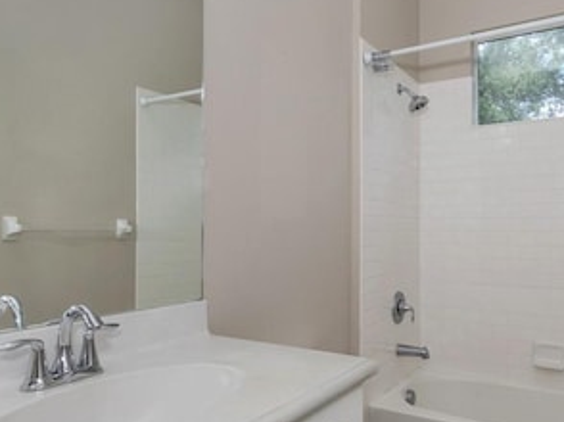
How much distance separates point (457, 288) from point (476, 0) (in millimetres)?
1522

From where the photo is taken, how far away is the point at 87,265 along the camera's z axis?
1.15 metres

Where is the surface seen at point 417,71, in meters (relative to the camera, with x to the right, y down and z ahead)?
(0.75, -0.76, 2.78)

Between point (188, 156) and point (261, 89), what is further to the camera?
point (261, 89)

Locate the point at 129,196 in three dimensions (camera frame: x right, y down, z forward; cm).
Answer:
(-38, -3, 126)

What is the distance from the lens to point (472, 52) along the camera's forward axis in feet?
8.72

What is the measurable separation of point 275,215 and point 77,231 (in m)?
0.68

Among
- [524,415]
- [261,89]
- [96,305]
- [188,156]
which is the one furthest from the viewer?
[524,415]

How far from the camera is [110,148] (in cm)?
122

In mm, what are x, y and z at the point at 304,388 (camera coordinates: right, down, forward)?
(42, 330, 891)

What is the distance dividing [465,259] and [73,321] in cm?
210

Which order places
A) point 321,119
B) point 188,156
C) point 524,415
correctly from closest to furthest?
point 188,156 → point 321,119 → point 524,415

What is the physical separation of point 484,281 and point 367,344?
0.84 metres

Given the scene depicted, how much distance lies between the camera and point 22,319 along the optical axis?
991 mm

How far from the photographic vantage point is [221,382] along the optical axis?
101cm

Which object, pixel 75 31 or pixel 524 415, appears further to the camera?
pixel 524 415

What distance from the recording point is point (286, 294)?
66.3 inches

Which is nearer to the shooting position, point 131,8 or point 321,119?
point 131,8

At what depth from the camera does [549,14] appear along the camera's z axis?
96.6 inches

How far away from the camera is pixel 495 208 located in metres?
2.54

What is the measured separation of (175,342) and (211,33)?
2.84 ft

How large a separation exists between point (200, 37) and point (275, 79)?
0.34 m

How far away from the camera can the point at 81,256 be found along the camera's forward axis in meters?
1.14
